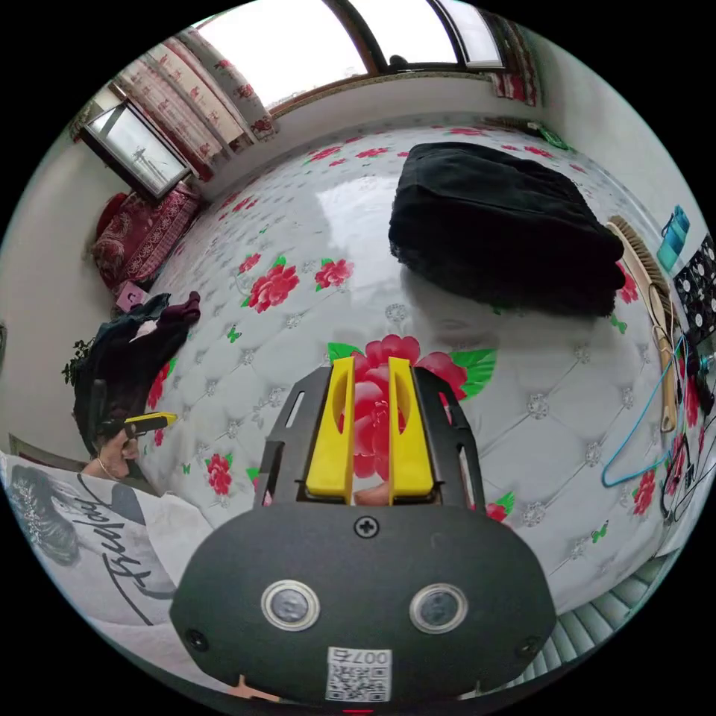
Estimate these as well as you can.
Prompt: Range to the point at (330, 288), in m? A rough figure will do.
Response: 0.42 metres

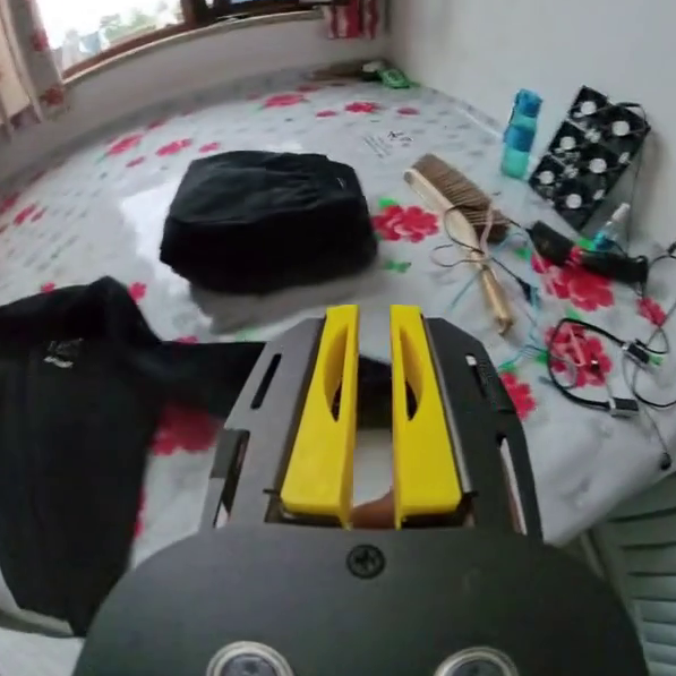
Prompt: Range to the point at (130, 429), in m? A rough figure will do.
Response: 0.48 metres

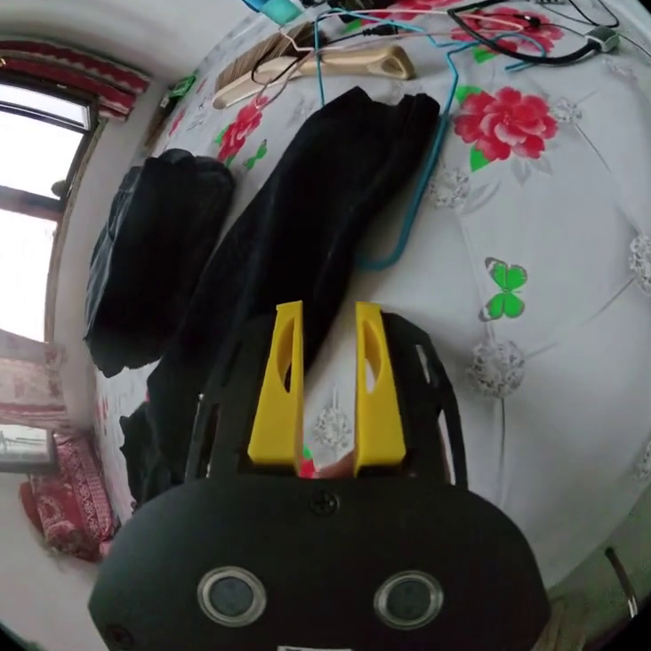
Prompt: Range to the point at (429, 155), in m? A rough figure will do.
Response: 0.17 metres

